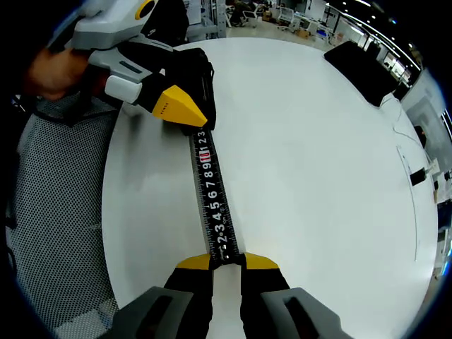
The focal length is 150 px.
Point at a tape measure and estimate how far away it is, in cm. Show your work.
Pixel: (212, 201)
Edge pixels: (198, 200), (225, 194)
Apparent size = sqrt((225 - 198)^2 + (200 - 194)^2) = 28 px
Physical size ≈ 2.3 cm
Distance = focal length * physical size / apparent size = 150 * 2.3 / 28 = 12.3 cm
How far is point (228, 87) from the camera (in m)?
0.197
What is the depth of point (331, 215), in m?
0.136
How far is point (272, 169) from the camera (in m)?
0.154
